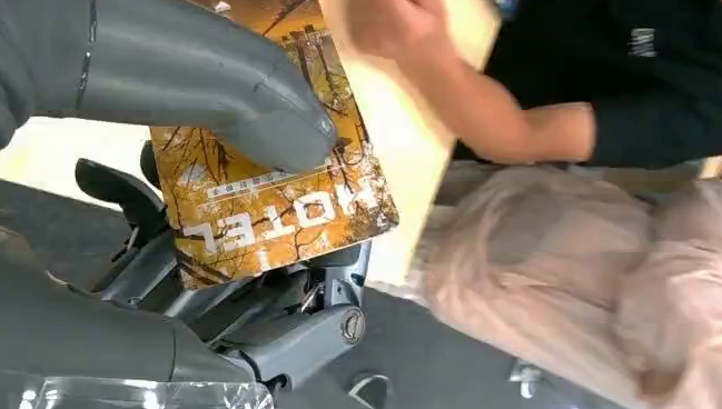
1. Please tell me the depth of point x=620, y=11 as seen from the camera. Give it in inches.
~26.9 in.
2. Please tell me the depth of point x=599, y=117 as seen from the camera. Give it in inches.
~24.2 in.
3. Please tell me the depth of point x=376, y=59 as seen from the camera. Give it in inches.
~19.0 in.
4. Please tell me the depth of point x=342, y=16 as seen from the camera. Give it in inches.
~17.1 in.
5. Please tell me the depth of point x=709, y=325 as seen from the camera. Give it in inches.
~21.3 in.
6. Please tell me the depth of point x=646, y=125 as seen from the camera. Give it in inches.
~24.4 in.
